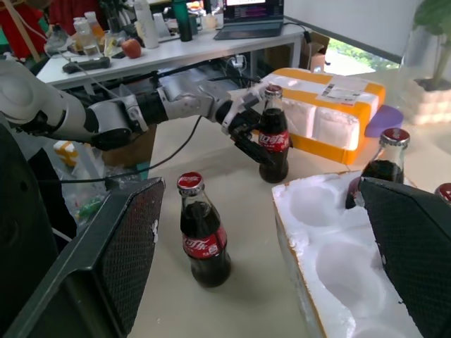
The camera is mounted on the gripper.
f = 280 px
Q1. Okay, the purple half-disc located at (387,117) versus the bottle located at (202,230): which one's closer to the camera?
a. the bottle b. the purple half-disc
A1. a. the bottle

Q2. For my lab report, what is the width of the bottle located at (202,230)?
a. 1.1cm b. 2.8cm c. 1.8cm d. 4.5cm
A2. d. 4.5cm

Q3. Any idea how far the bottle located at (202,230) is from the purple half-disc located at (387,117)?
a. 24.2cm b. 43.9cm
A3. b. 43.9cm

